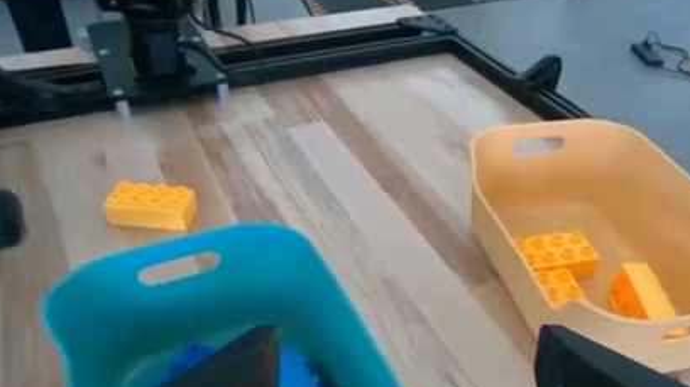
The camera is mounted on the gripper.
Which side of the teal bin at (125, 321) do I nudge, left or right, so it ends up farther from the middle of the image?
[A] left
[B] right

B

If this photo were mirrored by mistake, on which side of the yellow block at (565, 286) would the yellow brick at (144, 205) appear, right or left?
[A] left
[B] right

B

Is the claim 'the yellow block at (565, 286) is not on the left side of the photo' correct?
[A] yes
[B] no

A

